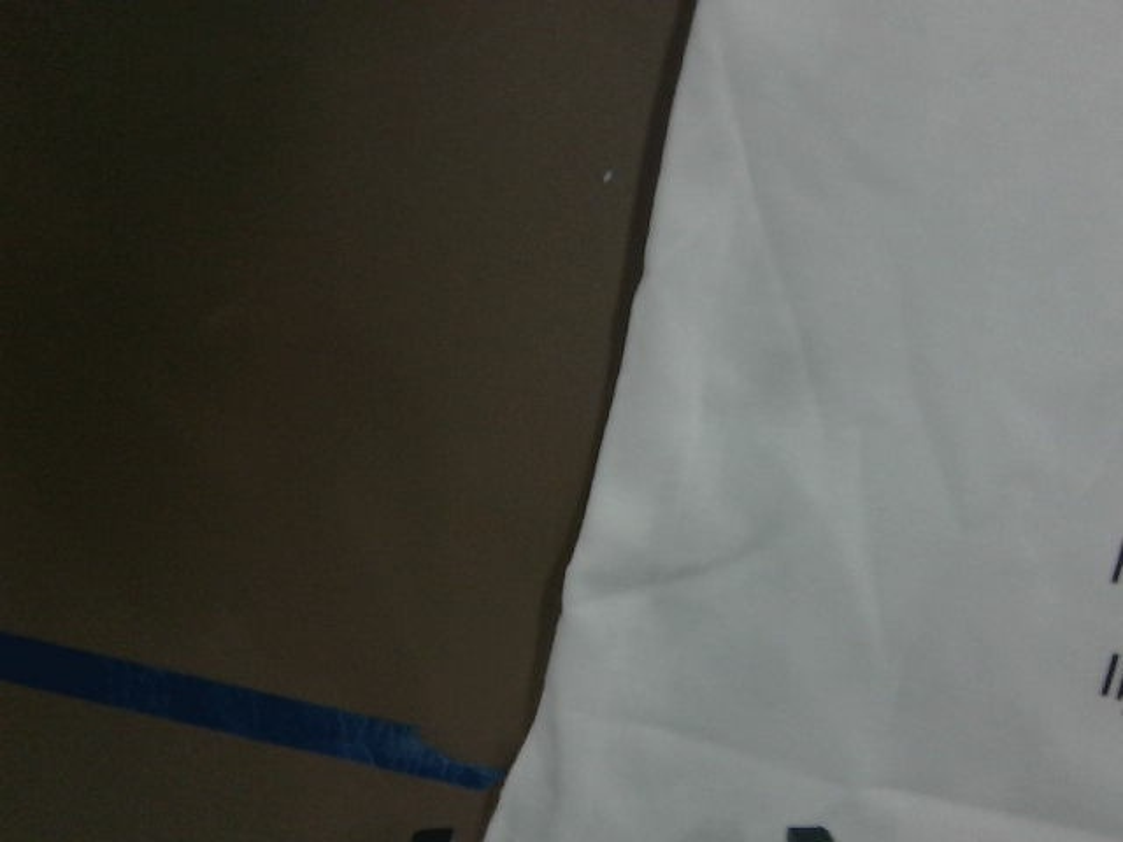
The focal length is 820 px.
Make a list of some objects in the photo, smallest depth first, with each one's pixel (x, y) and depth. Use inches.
white cloth: [844, 558]; 6.4 in
blue tape strip: [237, 711]; 6.4 in

